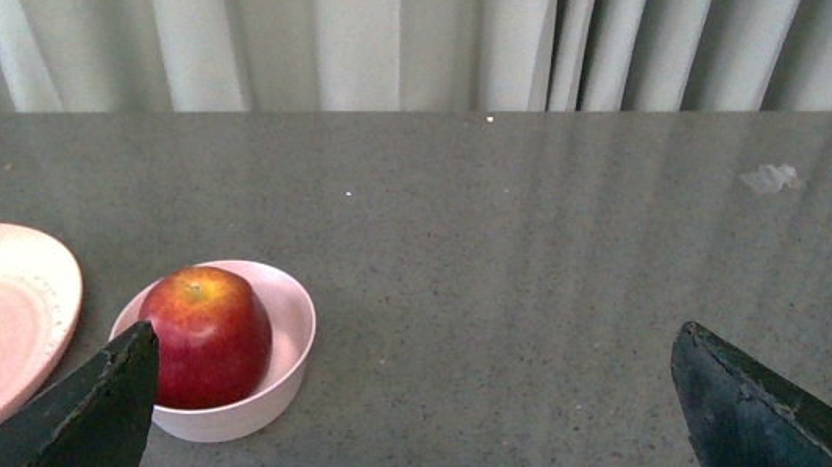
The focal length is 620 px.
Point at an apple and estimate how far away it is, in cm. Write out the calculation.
Position in the image: (205, 313)
Edge pixels: (193, 266), (222, 405)
Size in pixels = sqrt((222 - 193)**2 + (405 - 266)**2) = 142 px
Actual size ~ 8.0 cm
Depth = focal length * actual size / size in pixels = 620 * 8.0 / 142 = 34.9 cm
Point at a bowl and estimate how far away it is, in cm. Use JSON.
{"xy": [286, 300], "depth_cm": 40.0}
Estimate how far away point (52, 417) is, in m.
0.07
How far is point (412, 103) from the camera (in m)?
0.71
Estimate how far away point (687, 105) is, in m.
0.72
